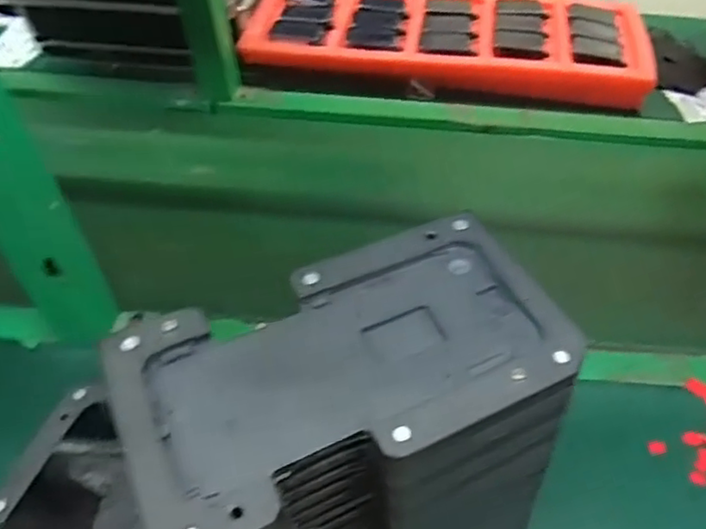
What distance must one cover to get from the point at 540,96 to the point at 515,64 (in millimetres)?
58

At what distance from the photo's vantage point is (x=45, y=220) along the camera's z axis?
20.06 inches

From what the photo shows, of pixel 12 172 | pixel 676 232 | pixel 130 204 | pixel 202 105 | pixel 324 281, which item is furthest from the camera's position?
pixel 202 105

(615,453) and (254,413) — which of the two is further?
(615,453)

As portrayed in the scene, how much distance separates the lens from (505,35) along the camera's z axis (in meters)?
0.875

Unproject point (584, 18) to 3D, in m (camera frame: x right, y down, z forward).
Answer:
(0.344, -0.365, 0.905)

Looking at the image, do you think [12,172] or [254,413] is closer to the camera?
[254,413]

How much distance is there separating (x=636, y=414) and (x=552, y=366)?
1.031ft

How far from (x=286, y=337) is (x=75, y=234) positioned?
0.316 metres

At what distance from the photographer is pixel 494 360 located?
27.2 centimetres

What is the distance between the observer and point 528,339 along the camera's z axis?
27.4cm

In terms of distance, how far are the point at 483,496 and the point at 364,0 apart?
0.811m

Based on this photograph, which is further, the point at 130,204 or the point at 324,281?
the point at 130,204

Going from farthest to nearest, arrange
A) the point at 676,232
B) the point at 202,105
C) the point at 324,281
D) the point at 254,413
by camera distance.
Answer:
the point at 202,105, the point at 676,232, the point at 324,281, the point at 254,413

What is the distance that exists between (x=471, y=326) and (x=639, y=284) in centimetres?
56.5

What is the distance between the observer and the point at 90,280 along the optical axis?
567 millimetres

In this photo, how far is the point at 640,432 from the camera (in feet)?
1.667

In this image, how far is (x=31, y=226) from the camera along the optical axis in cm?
50.4

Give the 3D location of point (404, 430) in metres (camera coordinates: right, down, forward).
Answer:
(0.021, 0.065, 0.247)

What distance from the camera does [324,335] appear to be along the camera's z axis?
29.0 centimetres

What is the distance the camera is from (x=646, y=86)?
2.610ft

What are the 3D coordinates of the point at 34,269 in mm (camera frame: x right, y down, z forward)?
(-239, 4, 530)

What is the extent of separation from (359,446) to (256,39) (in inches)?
28.47
